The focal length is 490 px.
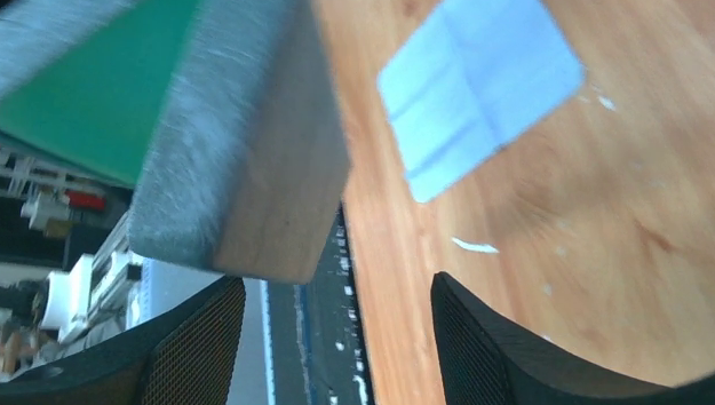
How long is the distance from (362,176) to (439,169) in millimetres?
84

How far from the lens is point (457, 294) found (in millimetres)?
120

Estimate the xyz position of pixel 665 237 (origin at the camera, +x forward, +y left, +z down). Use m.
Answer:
(0.218, -0.138, 0.016)

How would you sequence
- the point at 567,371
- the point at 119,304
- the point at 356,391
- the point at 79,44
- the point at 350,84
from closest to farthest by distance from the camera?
the point at 567,371 → the point at 79,44 → the point at 356,391 → the point at 350,84 → the point at 119,304

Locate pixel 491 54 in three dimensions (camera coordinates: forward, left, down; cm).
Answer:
(32.1, -8.7, -9.6)

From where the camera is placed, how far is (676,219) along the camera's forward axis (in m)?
0.216

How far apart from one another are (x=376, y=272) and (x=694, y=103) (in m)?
0.219

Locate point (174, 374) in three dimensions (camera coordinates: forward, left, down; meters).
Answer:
(0.089, 0.033, 0.032)

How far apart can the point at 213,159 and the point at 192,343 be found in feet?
0.124

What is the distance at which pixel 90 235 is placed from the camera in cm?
401.6

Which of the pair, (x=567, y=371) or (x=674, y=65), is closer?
(x=567, y=371)

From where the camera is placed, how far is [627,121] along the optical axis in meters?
0.242

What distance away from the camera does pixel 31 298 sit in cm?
96.0

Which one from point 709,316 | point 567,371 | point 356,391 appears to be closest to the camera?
point 567,371

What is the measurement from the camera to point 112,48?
102mm

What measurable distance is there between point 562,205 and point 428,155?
0.110m

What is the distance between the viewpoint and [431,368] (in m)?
0.304

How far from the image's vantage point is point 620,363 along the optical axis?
221 millimetres

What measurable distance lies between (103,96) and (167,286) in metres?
0.640

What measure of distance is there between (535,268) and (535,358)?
0.641 ft

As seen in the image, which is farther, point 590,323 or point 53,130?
point 590,323

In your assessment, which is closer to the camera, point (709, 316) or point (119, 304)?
point (709, 316)

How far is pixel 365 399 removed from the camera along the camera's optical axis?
0.344 metres
